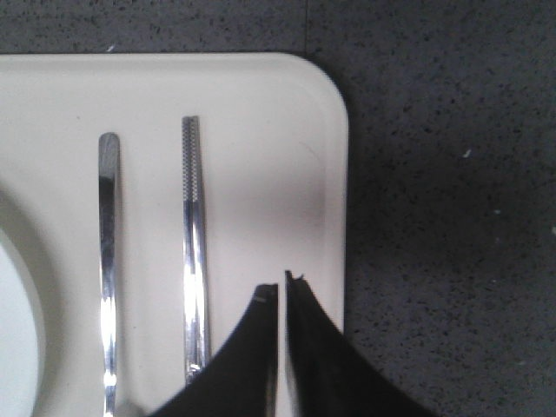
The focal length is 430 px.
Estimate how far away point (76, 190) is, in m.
0.213
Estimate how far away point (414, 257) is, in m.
0.211
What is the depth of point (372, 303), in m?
0.213
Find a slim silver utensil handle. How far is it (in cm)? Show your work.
Location: (195, 308)
Opposite edges: (184, 250), (205, 250)
Size in the image = 205 - 184 = 21 px
Actual size ≈ 1.0 cm
Depth = focal length * actual size / size in the image = 430 * 1.0 / 21 = 20.5 cm
